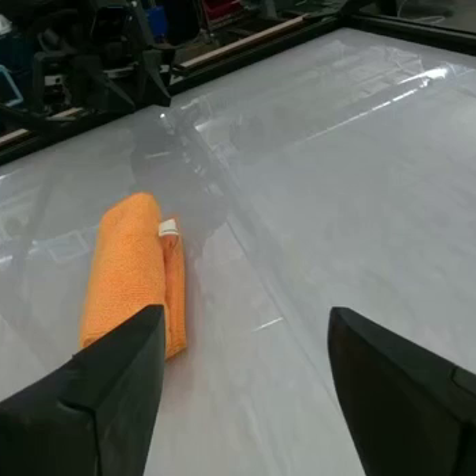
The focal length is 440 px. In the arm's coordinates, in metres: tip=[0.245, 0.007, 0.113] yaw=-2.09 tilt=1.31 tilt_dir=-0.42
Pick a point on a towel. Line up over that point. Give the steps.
Towel: pixel (136, 271)
Going straight down, the gripper lands: below the picture
Error right in the picture: about -0.092 m
Error up in the picture: about 0.148 m
Picture right, in the arm's axes = (cos(yaw), sin(yaw)) = (cos(-2.09), sin(-2.09)) = (-0.496, -0.868)
Picture up, in the arm's axes = (-sin(yaw), cos(yaw)) = (0.868, -0.496)
Move = error right * picture right + error up * picture up = -0.092 * (-0.496, -0.868) + 0.148 * (0.868, -0.496) = (0.174, 0.006) m
Target = tip + move = (0.245, 0.007) + (0.174, 0.006) = (0.419, 0.013) m
Length of the move = sqrt(0.174^2 + 0.006^2) = 0.174 m
Already lined up (within 0.02 m)? 0.174 >= 0.02, so no
